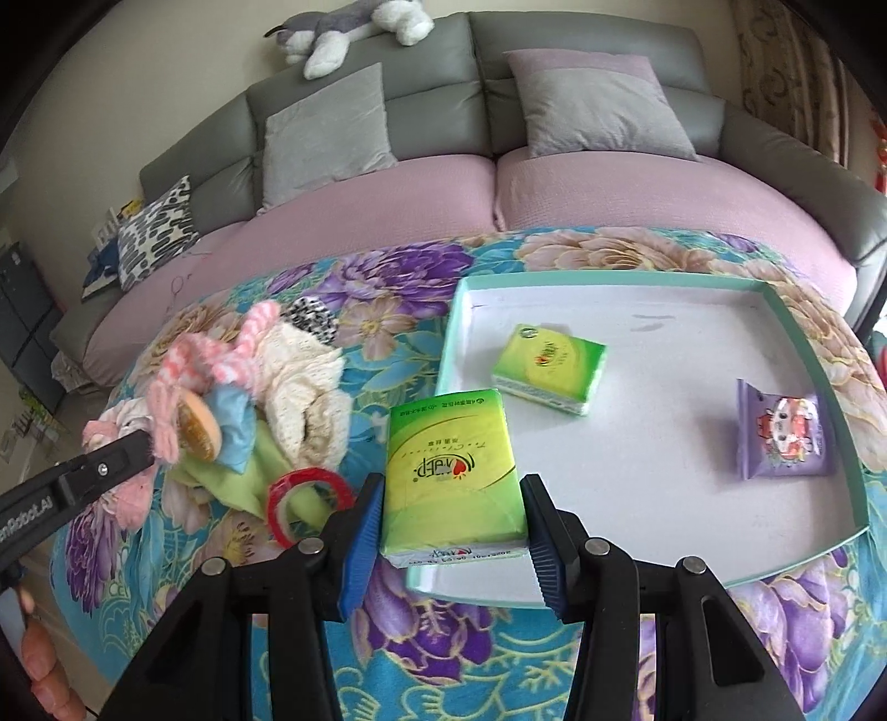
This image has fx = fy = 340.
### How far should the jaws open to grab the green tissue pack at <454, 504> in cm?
4.5cm

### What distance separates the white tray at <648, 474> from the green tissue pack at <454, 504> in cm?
13.3cm

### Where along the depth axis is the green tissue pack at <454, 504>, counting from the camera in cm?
10.4cm

